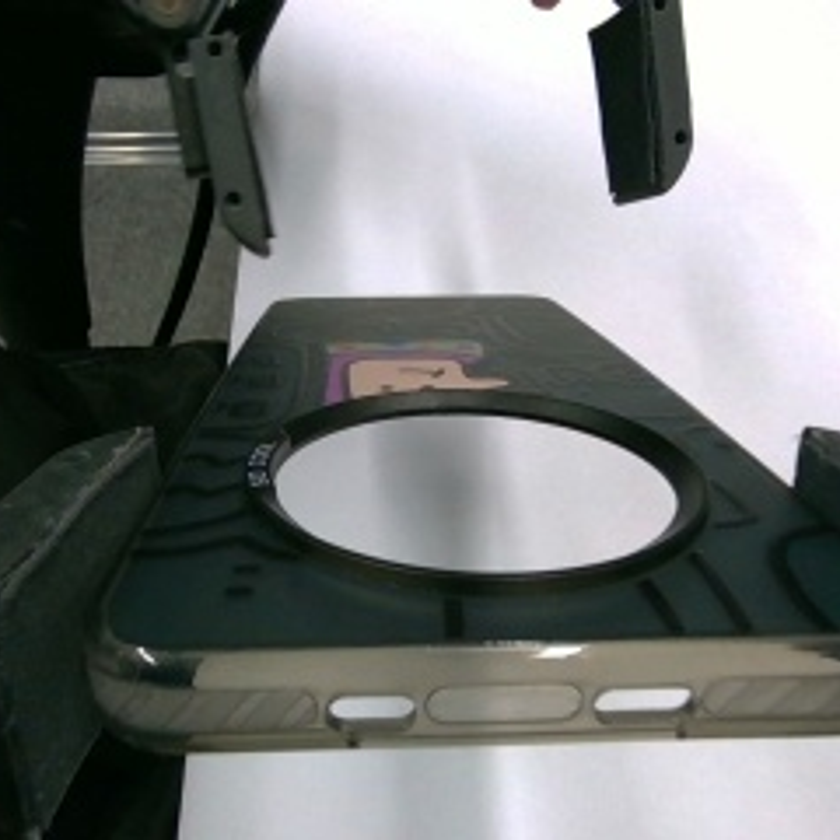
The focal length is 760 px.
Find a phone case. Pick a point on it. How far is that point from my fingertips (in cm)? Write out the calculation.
Where the fingertips would meet: at (467, 478), depth ≈ 11.2 cm
Phone case: at (281, 642), depth ≈ 6.7 cm
Forward = object depth - fingertip depth = 6.7 - 11.2 = -4.5 cm
Right of the fingertips ≈ -2.0 cm
Down from the fingertips ≈ 1.1 cm
Total distance = √(forward² + right² + down²) = √((-4.5)² + (-2.0)² + 1.1²) = 5.0 cm
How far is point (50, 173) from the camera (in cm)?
43.4
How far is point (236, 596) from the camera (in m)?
0.073
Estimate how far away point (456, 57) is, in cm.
38.2
